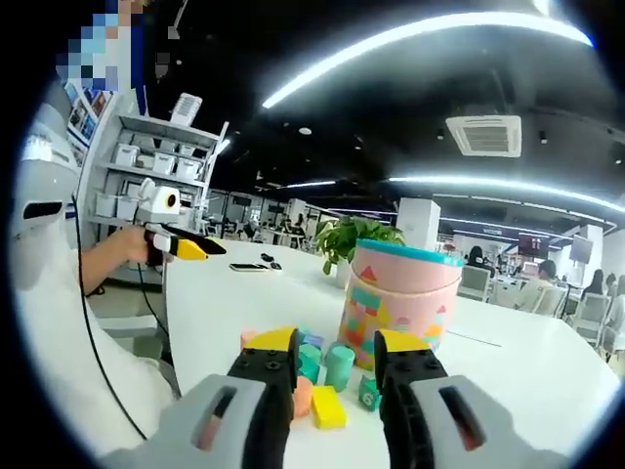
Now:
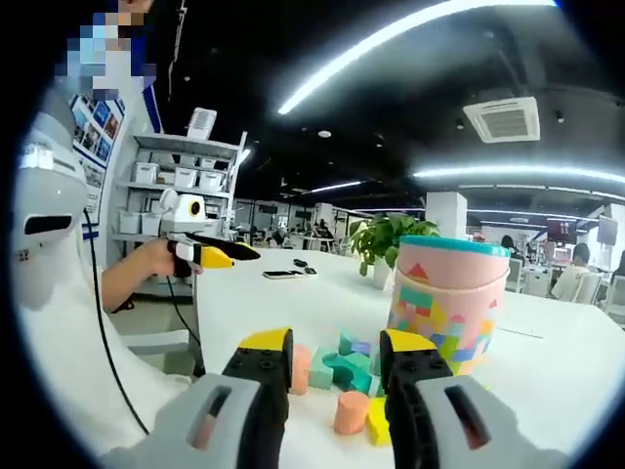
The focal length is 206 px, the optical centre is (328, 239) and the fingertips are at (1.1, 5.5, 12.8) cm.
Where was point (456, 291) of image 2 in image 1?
[402, 295]
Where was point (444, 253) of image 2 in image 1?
[394, 259]
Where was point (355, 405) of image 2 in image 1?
[302, 390]
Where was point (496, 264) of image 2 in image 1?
[446, 272]
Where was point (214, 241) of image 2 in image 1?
[189, 235]
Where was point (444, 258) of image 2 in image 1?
[394, 263]
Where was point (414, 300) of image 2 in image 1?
[363, 300]
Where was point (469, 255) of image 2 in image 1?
[418, 262]
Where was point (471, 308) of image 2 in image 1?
[417, 311]
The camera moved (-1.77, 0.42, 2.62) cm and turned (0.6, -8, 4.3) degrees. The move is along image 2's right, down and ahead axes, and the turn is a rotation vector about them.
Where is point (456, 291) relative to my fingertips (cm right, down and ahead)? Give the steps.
Same point in image 1: (402, 295)
Lens distortion: too large to triangulate
Depth by eye ≈ 21.4 cm
Right of the camera ≈ 15.9 cm
Down from the camera ≈ 6.5 cm
From the fingertips = (right, down, depth) − fingertips = (15.9, 6.5, 21.4) − (1.1, 5.5, 12.8) = (14.8, 1.0, 8.6) cm
Between the fingers? no
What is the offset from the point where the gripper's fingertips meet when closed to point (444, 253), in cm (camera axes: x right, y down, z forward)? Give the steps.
Same point in image 1: (394, 259)
Lens distortion: too large to triangulate
Depth by eye ≈ 22.7 cm
Right of the camera ≈ 14.5 cm
Down from the camera ≈ 1.8 cm
From the fingertips = (right, down, depth) − fingertips = (14.5, 1.8, 22.7) − (1.1, 5.5, 12.8) = (13.4, -3.7, 9.9) cm
Between the fingers? no
